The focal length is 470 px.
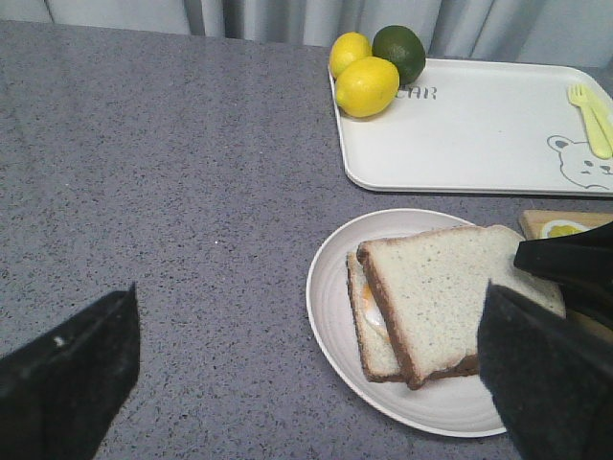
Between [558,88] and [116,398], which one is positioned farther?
[558,88]

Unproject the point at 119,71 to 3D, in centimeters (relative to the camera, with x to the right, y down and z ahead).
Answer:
(-23.5, -17.2, 59.2)

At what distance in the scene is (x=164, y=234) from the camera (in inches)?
16.48

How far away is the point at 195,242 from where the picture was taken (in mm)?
415

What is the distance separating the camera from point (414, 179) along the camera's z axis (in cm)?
49.6

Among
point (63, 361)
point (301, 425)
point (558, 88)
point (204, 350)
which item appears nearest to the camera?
point (63, 361)

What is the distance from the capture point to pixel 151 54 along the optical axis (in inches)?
24.69

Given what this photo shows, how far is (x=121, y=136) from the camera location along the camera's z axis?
1.660 feet

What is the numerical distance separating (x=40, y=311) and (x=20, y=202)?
126 millimetres

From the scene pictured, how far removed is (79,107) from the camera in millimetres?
535

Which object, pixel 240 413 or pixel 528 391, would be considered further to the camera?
pixel 240 413

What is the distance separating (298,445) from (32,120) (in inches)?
17.11

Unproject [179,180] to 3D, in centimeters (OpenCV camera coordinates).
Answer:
(-12.7, -2.8, 46.7)

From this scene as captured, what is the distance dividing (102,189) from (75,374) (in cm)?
40.6

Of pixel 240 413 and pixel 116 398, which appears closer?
pixel 116 398

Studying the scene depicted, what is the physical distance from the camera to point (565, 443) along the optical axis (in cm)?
7.9

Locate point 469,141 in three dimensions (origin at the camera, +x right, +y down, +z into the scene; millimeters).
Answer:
(191, -79, 555)

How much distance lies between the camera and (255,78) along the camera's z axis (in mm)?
610

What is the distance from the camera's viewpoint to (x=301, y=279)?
0.40 meters

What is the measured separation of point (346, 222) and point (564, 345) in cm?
36.8

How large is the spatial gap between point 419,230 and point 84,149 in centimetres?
34.6

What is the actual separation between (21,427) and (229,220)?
0.37 meters

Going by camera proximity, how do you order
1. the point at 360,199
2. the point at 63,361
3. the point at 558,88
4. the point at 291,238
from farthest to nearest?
the point at 558,88 > the point at 360,199 > the point at 291,238 > the point at 63,361
